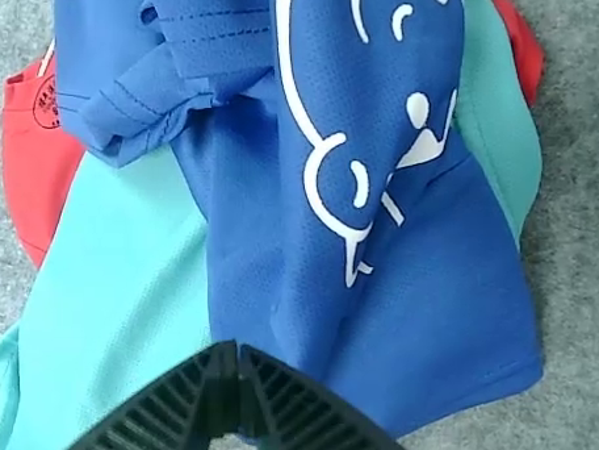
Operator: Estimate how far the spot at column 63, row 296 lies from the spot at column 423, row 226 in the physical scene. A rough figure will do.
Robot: Approximately 16 centimeters.
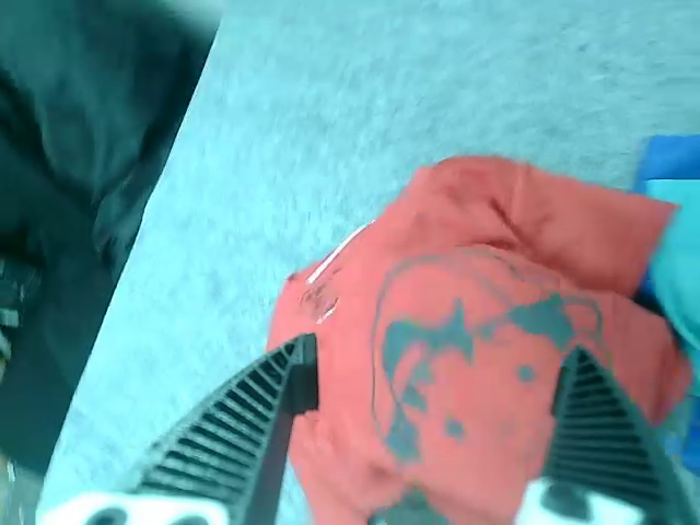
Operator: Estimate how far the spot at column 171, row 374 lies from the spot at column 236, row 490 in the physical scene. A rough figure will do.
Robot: Approximately 34 centimeters.
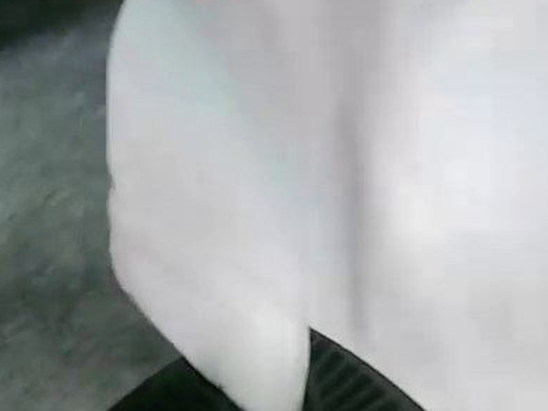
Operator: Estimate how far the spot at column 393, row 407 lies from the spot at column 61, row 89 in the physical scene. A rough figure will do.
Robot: Approximately 11 centimeters.
